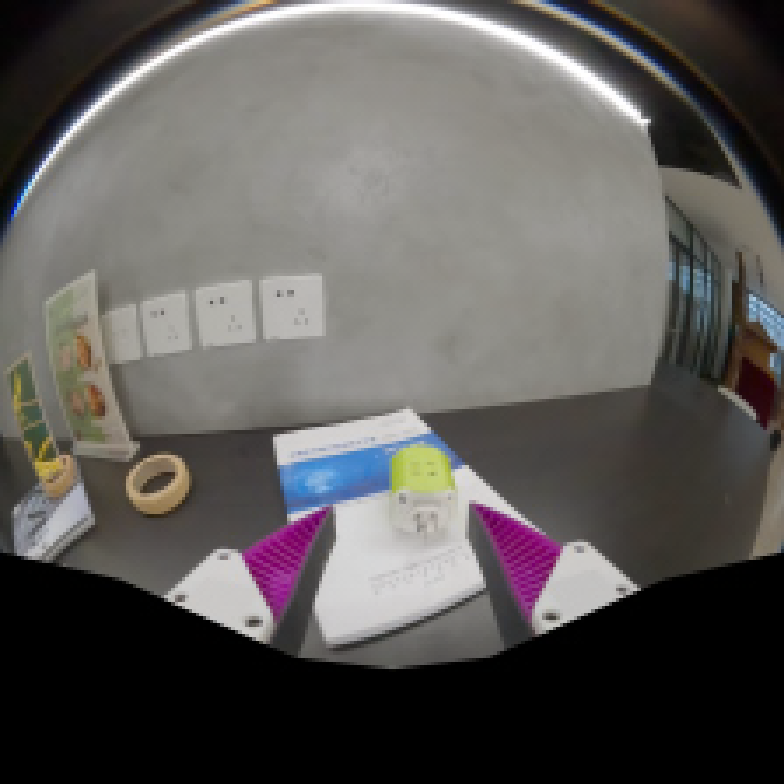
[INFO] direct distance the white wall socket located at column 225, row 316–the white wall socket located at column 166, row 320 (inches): 4
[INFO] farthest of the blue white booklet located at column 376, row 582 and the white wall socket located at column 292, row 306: white wall socket
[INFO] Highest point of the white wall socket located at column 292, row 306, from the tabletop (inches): 9
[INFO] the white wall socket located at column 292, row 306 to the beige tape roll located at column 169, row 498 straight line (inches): 12
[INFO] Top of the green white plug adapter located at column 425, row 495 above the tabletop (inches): 3
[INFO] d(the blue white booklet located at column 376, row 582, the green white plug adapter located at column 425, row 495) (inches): 4
